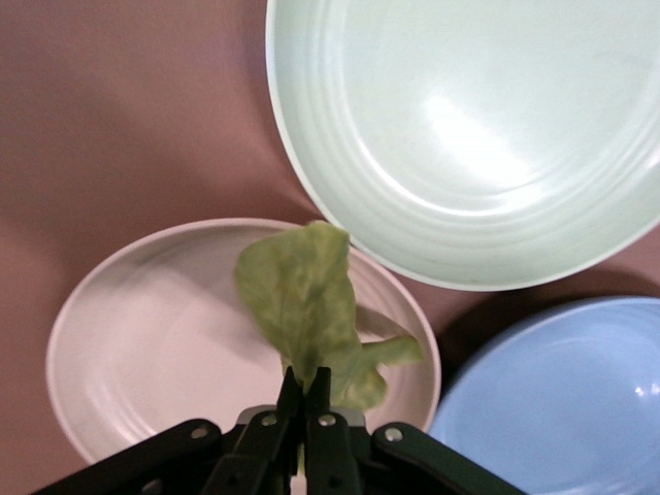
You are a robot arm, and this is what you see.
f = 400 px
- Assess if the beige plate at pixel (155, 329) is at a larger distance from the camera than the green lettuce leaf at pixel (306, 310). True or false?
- true
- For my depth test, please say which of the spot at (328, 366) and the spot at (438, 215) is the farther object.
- the spot at (438, 215)
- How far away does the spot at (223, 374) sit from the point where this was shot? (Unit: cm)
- 22.7 cm
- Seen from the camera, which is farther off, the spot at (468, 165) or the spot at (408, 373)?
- the spot at (408, 373)
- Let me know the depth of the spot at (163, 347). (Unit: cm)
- 21.7 cm
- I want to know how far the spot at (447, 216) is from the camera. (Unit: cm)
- 19.6 cm
